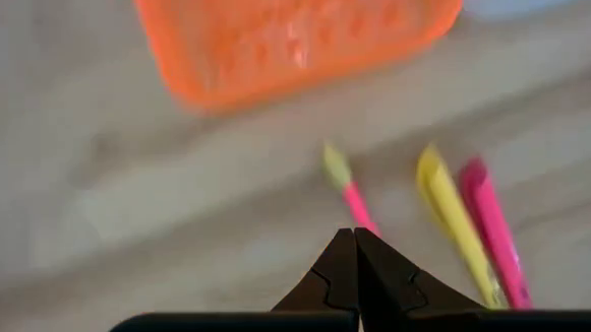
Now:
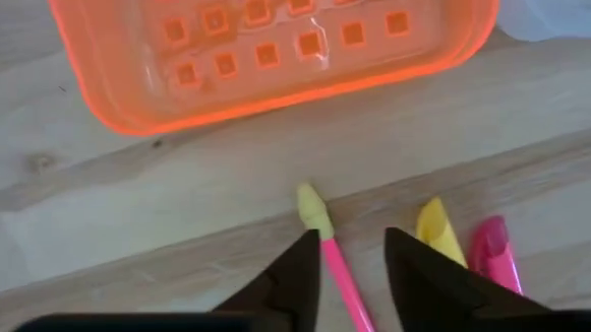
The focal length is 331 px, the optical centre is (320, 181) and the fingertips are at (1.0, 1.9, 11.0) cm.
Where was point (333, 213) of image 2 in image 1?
[353, 164]
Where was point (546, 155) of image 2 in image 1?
[509, 106]
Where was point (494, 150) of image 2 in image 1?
[471, 104]
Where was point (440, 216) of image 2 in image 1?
[434, 160]
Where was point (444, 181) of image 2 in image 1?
[436, 130]
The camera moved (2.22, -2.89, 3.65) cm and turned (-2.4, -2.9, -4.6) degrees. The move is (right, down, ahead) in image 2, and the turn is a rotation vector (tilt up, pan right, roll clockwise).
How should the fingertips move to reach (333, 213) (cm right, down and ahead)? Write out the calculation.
In image 1: (353, 164)
Lens distortion: small
With the camera's turn undone = (353, 164) rotated by (2.4, 2.9, 4.6) degrees = (372, 153)
Disparity in y = 153 − 213 = -60 px
Pixels from centre = 153 − 181 = -28 px
Depth = (focal length × move down − pixels from centre × move ahead) / disparity = (331 × (-2.89) − (-28) × 3.65) / (-60) = (-956.59 − (-102.2)) / (-60) = -854.39 / (-60) = 14.2 cm
Right of the camera = (x − centre x) × depth / focal length = (333 − 320) × 14.2 / 331 = 0.6 cm
Down from the camera = (y − centre y) × depth / focal length = (213 − 181) × 14.2 / 331 = 1.4 cm
Offset = (right, down, depth) − fingertips = (0.6, 1.4, 14.2) − (1.0, 1.9, 11.0) = (-0.4, -0.5, 3.2) cm
Between the fingers? no
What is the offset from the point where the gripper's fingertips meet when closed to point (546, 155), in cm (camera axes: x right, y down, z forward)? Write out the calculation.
In image 1: (509, 106)
Lens distortion: small
With the camera's turn undone = (509, 106) rotated by (2.4, 2.9, 4.6) degrees = (540, 105)
Disparity in y = 105 − 155 = -50 px
Pixels from centre = 105 − 181 = -76 px
Depth = (focal length × move down − pixels from centre × move ahead) / disparity = (331 × (-2.89) − (-76) × 3.65) / (-50) = (-956.59 − (-277.4)) / (-50) = -679.19 / (-50) = 13.6 cm
Right of the camera = (x − centre x) × depth / focal length = (546 − 320) × 13.6 / 331 = 9.3 cm
Down from the camera = (y − centre y) × depth / focal length = (155 − 181) × 13.6 / 331 = -1.1 cm
Offset = (right, down, depth) − fingertips = (9.3, -1.1, 13.6) − (1.0, 1.9, 11.0) = (8.3, -3.0, 2.6) cm
Between the fingers? no
